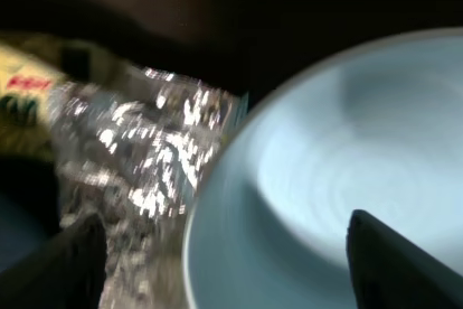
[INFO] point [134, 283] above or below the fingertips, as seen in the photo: Below.
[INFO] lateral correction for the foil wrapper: 1.0 in left.
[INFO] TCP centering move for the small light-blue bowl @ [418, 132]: 2.8 in right; 0.4 in up.
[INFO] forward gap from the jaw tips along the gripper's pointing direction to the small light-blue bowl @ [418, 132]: 1.6 in.
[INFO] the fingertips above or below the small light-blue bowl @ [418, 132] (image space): Below.
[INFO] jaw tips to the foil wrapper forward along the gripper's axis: 1.5 in.
